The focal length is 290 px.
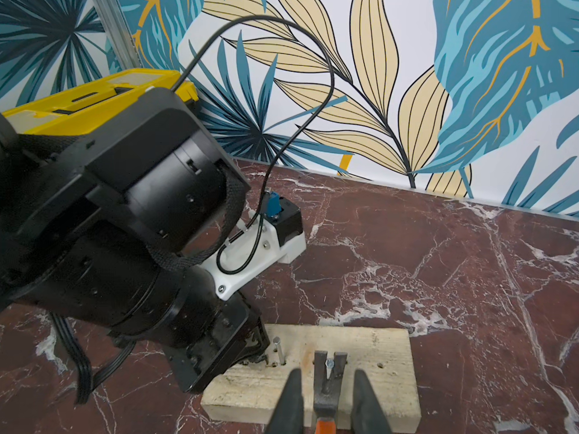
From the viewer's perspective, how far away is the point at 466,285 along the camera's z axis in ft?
1.21

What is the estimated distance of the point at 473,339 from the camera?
315 millimetres

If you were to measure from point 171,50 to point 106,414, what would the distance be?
25.12 inches

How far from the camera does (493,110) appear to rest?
0.43m

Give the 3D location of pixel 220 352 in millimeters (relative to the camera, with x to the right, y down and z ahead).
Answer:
(-47, 90, 212)

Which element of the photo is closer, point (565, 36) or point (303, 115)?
point (565, 36)

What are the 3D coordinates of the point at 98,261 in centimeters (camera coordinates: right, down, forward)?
(-9.8, 2.2, 16.5)

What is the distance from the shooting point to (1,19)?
55.3 centimetres

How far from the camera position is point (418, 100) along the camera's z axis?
0.48 m

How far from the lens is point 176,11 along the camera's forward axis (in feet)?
2.02

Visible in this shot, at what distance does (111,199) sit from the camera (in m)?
0.15

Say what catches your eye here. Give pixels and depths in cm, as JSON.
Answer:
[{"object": "yellow toolbox", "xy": [69, 109], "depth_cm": 51.9}]

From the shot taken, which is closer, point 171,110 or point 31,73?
point 171,110

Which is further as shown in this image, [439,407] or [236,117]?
[236,117]

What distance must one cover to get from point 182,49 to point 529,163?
72.0cm

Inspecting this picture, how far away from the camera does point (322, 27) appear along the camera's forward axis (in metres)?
0.50

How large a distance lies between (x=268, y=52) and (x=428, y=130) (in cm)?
33.6

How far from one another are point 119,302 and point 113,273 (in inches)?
0.68
